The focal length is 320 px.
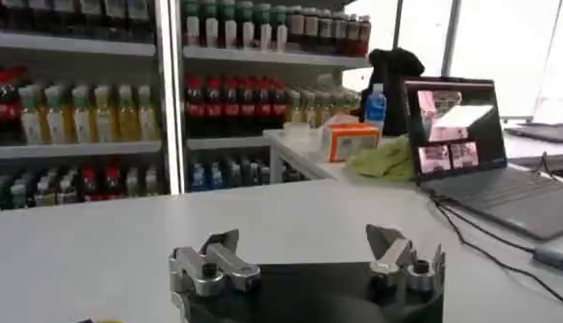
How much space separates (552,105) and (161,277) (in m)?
3.922

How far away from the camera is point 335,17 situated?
146.0 centimetres

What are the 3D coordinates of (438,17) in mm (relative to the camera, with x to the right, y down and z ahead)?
(1172, -1068, 2345)

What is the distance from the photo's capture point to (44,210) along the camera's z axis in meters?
0.518

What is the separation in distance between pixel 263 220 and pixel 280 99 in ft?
3.250

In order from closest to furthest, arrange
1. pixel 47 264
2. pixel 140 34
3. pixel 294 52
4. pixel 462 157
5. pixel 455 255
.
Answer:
pixel 47 264
pixel 455 255
pixel 462 157
pixel 140 34
pixel 294 52

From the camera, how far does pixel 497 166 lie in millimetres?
799

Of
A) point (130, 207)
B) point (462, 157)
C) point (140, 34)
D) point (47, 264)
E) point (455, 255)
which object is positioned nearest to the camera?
point (47, 264)

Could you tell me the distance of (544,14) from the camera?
272.6cm

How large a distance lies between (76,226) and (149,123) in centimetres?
85.4

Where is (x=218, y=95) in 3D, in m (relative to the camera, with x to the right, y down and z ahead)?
(-0.257, -0.270, 1.347)

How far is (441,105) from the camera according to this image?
739 millimetres

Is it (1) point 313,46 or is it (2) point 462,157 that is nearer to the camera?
(2) point 462,157

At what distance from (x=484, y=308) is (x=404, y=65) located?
1226mm

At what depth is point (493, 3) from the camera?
2.486 meters

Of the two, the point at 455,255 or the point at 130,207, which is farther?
the point at 130,207

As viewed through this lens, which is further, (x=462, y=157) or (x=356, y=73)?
(x=356, y=73)

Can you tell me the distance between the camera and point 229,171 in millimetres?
1418

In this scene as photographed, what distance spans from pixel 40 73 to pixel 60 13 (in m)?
0.393

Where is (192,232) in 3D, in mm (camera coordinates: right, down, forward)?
(-129, 102, 472)

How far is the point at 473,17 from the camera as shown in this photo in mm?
2456

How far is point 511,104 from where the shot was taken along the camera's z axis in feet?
9.422

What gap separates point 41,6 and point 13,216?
93.4 centimetres
